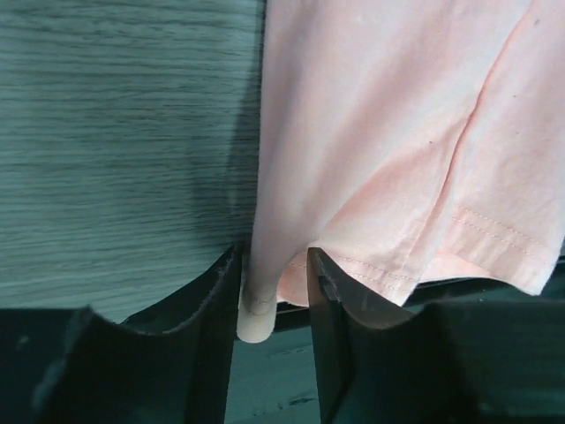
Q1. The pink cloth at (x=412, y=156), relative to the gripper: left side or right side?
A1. Right.

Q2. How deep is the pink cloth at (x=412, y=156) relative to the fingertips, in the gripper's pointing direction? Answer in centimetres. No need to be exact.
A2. 3 centimetres.

